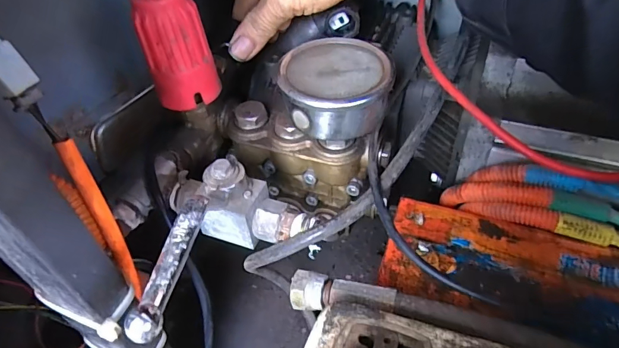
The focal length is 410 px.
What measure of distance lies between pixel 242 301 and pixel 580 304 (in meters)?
0.24

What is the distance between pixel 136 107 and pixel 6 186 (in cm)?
30.2

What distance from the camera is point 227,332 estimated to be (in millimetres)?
323

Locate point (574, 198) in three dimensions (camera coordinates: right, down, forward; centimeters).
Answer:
(16.4, 1.5, 25.3)

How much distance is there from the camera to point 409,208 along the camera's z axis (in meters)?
0.28

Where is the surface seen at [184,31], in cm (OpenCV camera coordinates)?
(-7.4, -8.5, 24.2)

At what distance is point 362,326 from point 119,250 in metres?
0.12

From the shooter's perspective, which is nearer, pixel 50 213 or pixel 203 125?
pixel 50 213

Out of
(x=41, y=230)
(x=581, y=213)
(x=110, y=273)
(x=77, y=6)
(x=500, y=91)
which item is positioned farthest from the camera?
(x=77, y=6)

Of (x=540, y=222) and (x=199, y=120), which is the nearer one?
(x=540, y=222)

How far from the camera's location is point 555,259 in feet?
0.81

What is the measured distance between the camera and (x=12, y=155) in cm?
12.8

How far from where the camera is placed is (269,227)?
0.767ft

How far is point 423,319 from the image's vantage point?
20.5 centimetres

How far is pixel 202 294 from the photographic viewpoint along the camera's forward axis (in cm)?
24.3

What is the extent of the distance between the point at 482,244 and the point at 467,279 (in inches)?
1.13

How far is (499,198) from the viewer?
26.6 cm

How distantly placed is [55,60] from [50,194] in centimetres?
23.8

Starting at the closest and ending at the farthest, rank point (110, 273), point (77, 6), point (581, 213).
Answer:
1. point (110, 273)
2. point (581, 213)
3. point (77, 6)

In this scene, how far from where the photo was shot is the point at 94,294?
171 mm

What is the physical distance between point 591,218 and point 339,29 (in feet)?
0.69

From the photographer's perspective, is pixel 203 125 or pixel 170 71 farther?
pixel 203 125

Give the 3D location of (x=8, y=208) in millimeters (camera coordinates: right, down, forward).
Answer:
(-96, 11, 130)
